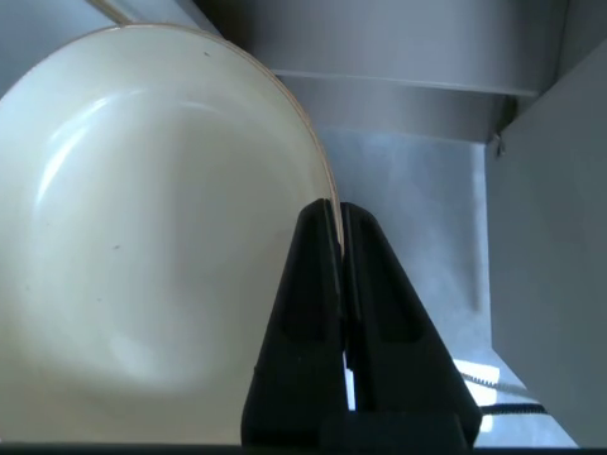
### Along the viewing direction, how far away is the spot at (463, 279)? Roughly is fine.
35 inches

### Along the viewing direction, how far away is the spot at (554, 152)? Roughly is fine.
19 inches

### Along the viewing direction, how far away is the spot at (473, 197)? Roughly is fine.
34 inches

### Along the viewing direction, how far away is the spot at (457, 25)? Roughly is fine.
19 inches

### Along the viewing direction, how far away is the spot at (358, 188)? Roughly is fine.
35 inches

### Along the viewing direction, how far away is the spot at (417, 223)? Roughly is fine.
35 inches

